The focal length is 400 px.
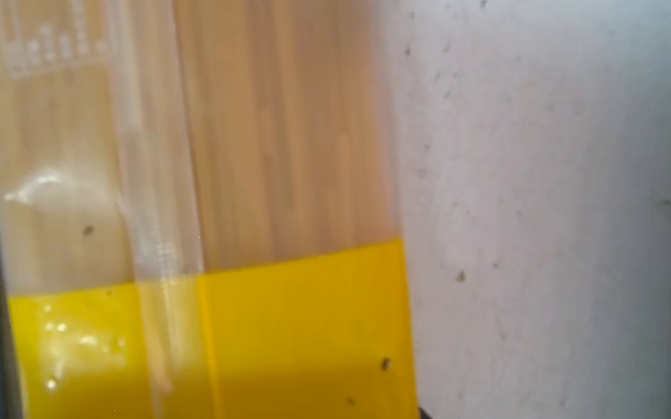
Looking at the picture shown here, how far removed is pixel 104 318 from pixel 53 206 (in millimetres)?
19

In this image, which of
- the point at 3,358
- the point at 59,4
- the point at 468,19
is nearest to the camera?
the point at 59,4

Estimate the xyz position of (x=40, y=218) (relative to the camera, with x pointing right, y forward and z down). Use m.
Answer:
(-0.046, 0.053, 0.001)

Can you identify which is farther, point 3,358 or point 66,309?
point 3,358

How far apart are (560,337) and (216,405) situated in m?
0.089

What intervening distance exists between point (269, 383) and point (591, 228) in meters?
0.089

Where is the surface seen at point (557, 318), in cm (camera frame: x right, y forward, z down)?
(5.1, 11.3, 2.5)

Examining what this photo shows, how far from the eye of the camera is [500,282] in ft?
0.359

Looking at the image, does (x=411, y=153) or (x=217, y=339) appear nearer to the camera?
(x=217, y=339)

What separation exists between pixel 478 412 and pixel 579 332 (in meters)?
0.030

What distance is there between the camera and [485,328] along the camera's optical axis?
10.9 cm

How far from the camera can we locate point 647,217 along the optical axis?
0.117 m

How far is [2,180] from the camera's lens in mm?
52

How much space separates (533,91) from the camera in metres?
0.109

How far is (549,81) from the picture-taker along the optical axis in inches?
4.32

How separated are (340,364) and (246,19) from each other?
5.7 centimetres

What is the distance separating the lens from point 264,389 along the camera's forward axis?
0.207 ft

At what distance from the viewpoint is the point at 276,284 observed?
0.212 feet

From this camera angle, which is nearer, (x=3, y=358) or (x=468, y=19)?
(x=3, y=358)

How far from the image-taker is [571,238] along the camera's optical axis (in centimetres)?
11.3

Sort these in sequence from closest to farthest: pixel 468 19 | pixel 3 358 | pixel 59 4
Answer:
pixel 59 4, pixel 3 358, pixel 468 19

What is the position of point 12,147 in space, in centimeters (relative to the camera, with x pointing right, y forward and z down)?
(-5.2, 5.3, -0.9)

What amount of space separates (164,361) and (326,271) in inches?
1.16
